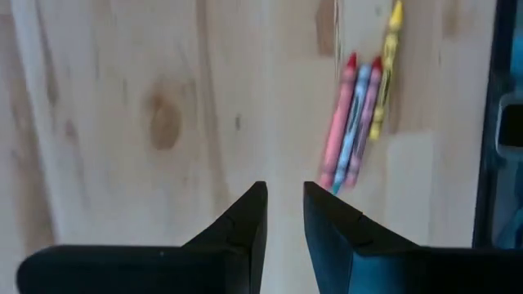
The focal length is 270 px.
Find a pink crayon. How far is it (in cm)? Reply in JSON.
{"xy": [353, 171], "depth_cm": 18.9}
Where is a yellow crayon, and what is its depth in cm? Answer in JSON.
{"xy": [396, 16], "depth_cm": 17.7}
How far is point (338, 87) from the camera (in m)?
0.18
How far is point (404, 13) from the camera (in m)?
0.18
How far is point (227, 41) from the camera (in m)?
0.16
